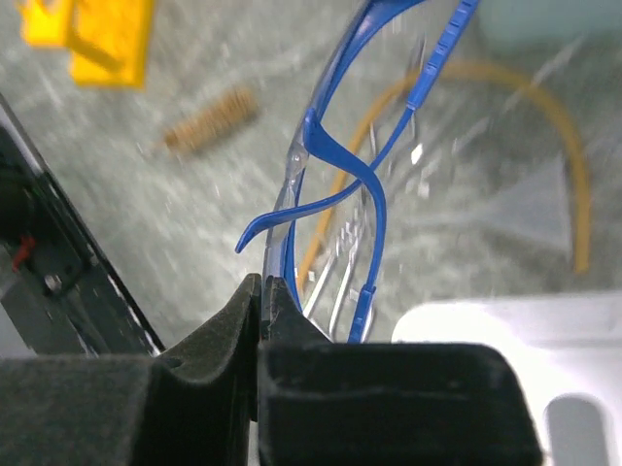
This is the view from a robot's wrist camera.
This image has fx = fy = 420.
### Estimate the camera's range to the surface at <251, 286>. Measure in cm. Digits only.
12.6

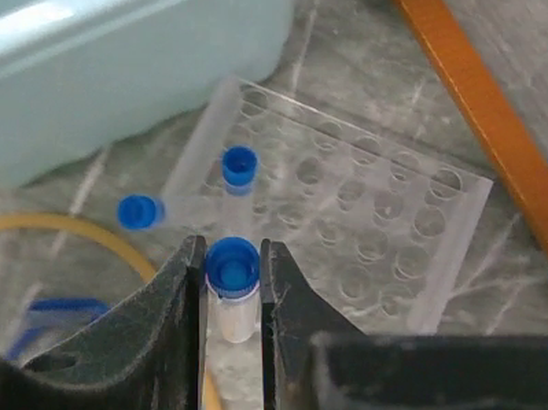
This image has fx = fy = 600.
### Estimate the camera's range to the surface at <209, 125>. Measure in cm. Digits only.
29.8

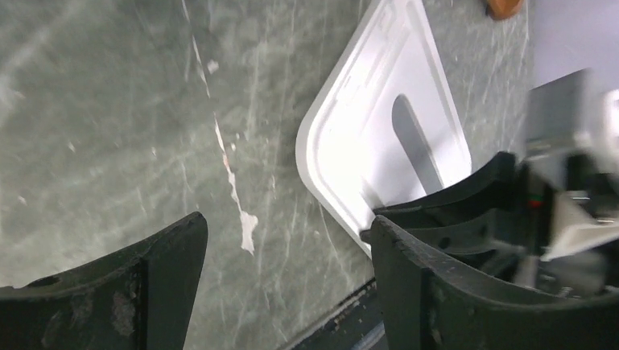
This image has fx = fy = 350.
### Estimate the camera's range to the surface at <334, 129>. Measure in cm. Digits only.
27.7

